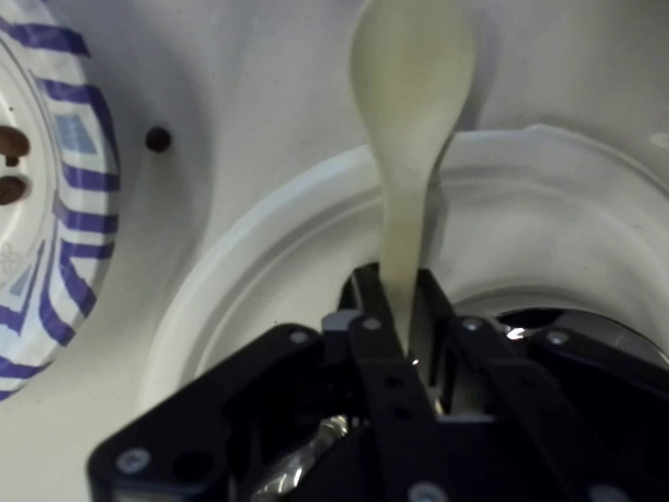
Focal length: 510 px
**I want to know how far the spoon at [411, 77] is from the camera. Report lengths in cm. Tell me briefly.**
15.6 centimeters, roughly.

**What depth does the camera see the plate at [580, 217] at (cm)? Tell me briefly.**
Depth: 17.9 centimeters.

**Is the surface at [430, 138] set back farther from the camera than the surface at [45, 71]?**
Yes.

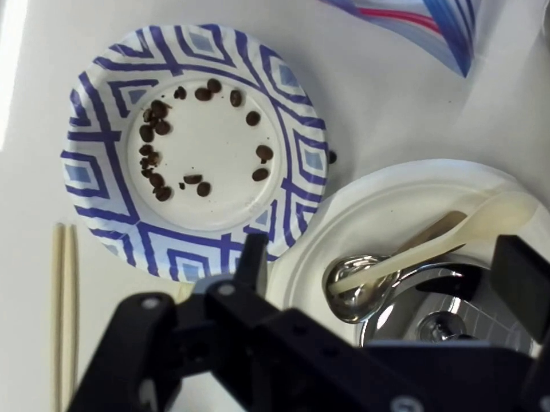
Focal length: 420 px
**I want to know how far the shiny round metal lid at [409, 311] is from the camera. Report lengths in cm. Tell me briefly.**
29.3 centimeters, roughly.

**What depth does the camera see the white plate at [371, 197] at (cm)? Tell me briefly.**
Depth: 26.9 centimeters.

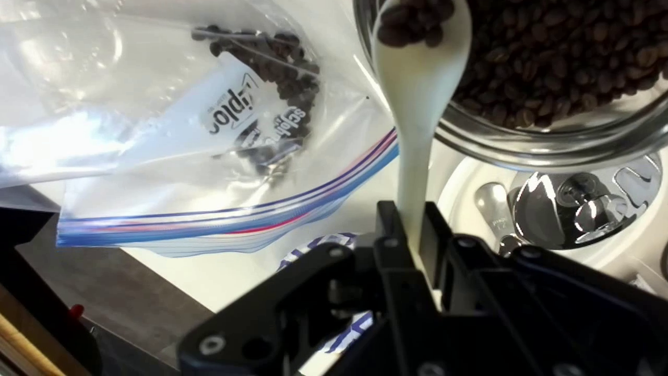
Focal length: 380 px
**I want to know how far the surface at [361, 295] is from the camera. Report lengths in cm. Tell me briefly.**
12.2 centimeters, roughly.

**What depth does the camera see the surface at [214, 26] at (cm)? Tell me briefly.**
Depth: 25.9 centimeters.

